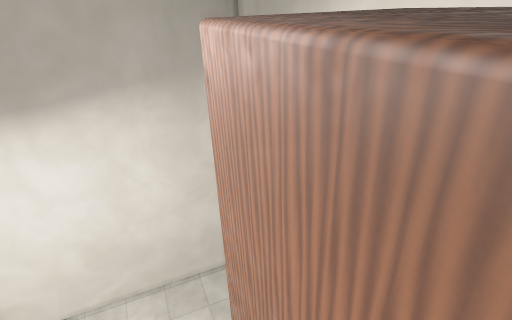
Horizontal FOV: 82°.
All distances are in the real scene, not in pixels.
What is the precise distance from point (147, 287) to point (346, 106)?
2.901 m

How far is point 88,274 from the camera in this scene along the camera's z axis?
234.1 centimetres

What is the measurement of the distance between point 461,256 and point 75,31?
2.051 m

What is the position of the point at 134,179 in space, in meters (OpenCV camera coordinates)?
(-0.887, 0.142, 2.168)

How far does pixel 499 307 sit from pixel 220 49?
335 mm

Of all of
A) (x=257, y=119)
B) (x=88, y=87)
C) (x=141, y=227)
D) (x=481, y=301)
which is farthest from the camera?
(x=141, y=227)

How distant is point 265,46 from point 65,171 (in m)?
2.139

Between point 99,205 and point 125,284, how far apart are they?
819 millimetres

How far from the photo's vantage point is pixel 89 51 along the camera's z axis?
5.701ft

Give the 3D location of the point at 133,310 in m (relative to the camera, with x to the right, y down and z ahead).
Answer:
(-1.020, 1.253, 2.471)

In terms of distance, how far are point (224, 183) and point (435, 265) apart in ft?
1.241

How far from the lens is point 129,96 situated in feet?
6.310

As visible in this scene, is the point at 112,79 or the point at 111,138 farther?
the point at 111,138

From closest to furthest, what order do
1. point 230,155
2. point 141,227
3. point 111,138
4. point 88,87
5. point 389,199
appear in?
point 389,199 < point 230,155 < point 88,87 < point 111,138 < point 141,227

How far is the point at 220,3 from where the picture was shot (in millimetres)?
1908

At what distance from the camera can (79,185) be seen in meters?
2.031

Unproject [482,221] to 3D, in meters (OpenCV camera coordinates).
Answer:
(0.082, 0.022, 0.108)

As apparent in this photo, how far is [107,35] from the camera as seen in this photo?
1740 millimetres

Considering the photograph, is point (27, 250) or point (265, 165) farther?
point (27, 250)

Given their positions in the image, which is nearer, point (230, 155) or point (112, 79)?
point (230, 155)

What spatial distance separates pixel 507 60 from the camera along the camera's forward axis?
0.302ft

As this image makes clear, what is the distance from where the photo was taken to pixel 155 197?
7.526ft

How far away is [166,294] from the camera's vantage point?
2599mm
